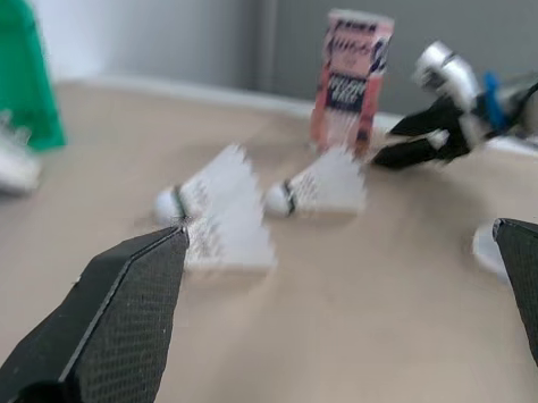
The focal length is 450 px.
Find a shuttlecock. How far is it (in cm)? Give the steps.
Position in the image: (329, 187)
Endpoints: (278, 183), (362, 179)
Apparent span = sqrt((362 - 278)**2 + (183 - 179)**2) = 84 px
True span ~ 7.3 cm
Depth = focal length * true span / apparent span = 450 * 7.3 / 84 = 39.1 cm
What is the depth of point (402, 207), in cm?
40.9
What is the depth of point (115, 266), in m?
0.07
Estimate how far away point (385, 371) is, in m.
0.23
